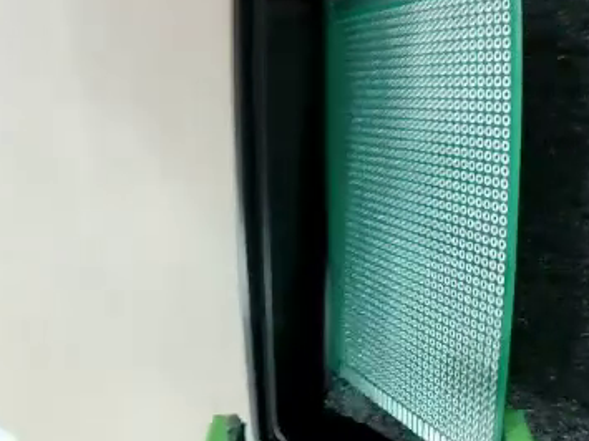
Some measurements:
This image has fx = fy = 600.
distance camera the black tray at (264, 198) 17.3 cm
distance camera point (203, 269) 24.6 cm
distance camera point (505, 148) 12.9 cm
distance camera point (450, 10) 13.6 cm
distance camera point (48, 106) 30.0 cm
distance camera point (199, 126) 22.5 cm
